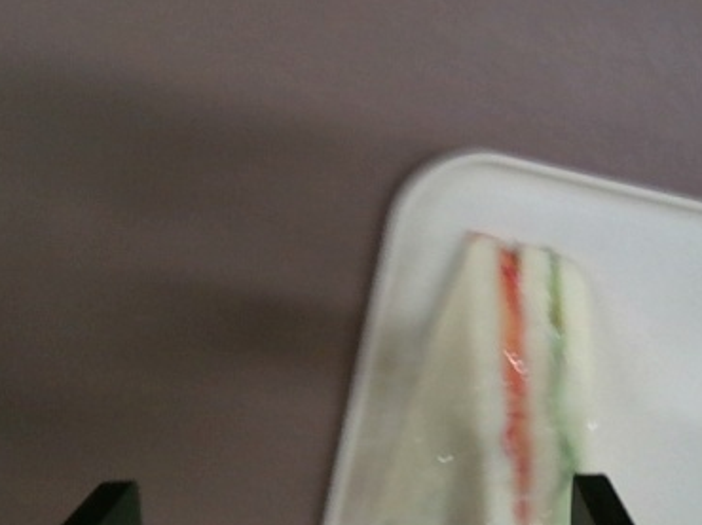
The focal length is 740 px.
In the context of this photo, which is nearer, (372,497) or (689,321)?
(689,321)

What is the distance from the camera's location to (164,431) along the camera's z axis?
31.7cm

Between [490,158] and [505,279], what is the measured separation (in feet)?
0.157

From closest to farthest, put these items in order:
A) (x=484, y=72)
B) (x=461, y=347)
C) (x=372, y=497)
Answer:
(x=484, y=72)
(x=461, y=347)
(x=372, y=497)

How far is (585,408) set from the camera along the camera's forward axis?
0.969 feet

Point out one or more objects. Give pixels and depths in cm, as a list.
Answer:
- pale triangular wedge [509, 482]: 28.7 cm

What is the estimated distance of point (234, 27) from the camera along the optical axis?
27.7cm

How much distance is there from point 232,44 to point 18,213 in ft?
0.347

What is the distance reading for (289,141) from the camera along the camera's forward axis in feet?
0.933

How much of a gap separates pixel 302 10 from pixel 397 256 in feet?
0.324

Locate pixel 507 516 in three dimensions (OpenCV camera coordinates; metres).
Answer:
(0.062, 0.101, 0.288)

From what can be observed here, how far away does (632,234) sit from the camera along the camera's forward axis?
0.278 metres

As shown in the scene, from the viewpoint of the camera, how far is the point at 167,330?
1.005ft

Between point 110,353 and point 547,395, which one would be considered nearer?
point 547,395

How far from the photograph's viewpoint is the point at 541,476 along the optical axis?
28.8cm

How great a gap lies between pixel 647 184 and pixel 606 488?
0.173 m

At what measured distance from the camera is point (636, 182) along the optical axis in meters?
0.275

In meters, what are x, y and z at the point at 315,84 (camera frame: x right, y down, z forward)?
(-0.013, -0.067, 0.279)
